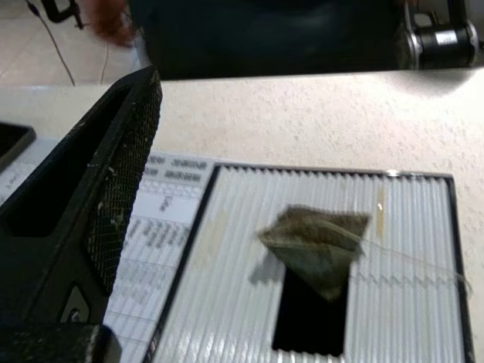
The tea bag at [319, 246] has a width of 3.9 cm.
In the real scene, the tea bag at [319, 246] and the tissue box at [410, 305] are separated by 4.7 cm, point to point.
